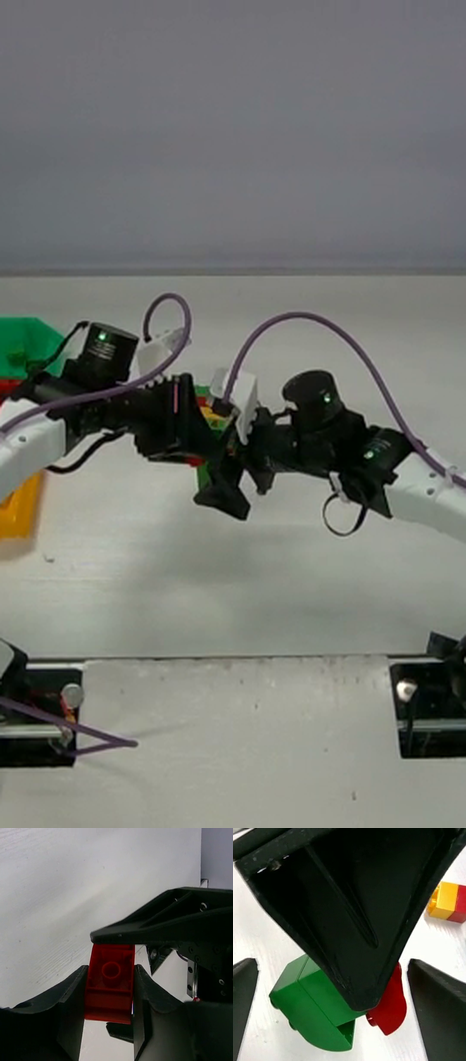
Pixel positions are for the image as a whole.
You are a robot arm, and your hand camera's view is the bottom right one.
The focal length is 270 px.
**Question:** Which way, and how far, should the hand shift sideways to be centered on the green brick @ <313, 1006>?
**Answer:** 0.3 in left.

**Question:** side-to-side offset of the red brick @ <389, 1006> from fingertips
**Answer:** 1.1 in right.

